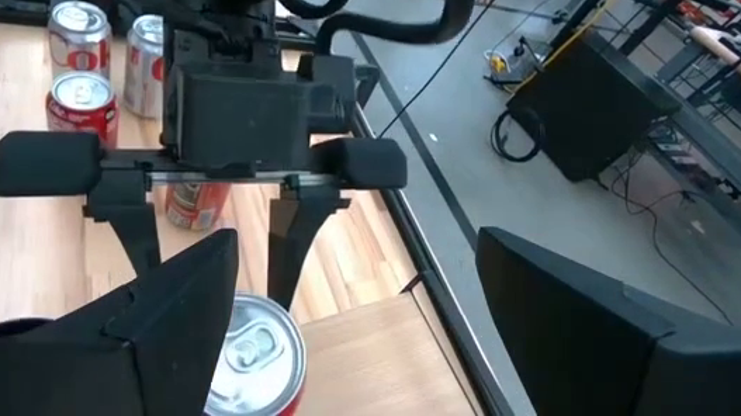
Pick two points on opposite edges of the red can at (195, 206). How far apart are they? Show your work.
Real size ≈ 6.3 cm
Edges: (165, 206), (222, 206)
Size in pixels = 222 - 165 = 57 px
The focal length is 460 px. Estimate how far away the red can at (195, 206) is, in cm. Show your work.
Depth = focal length · real size / size in pixels = 460 · 6.3 / 57 = 50.8 cm
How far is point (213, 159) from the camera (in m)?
0.169
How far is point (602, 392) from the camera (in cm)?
6.6
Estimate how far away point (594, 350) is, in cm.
6.8
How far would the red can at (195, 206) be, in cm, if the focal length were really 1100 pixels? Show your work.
Depth = focal length · real size / size in pixels = 1100 · 6.3 / 57 = 121.6 cm
